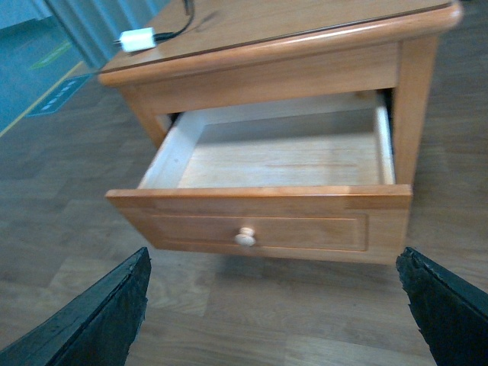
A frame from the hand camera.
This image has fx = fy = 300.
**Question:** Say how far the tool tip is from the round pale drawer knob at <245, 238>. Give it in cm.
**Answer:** about 27.6 cm

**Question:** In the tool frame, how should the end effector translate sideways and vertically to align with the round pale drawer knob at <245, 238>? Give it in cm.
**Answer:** left 0.8 cm, then down 17.2 cm

